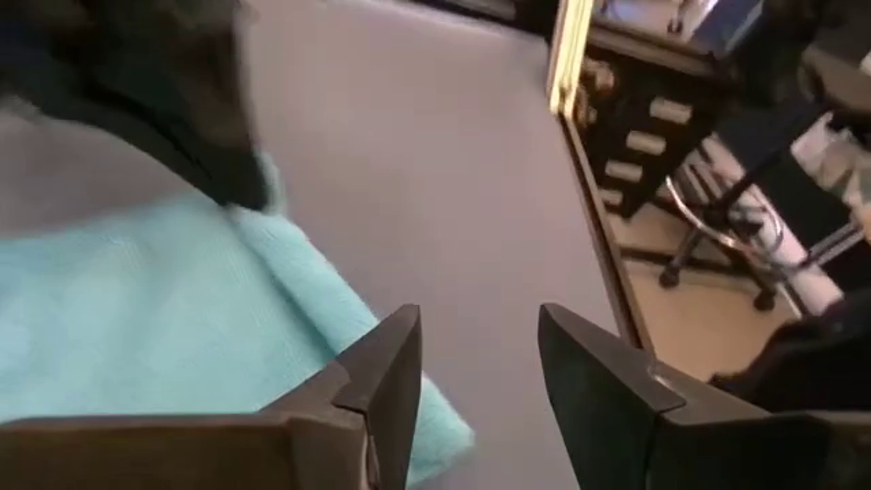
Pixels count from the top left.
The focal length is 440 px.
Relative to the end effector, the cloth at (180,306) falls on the left.
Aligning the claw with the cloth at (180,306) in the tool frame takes 11.3 cm left and 2.5 cm down.
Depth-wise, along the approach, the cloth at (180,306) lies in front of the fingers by 5.8 cm.
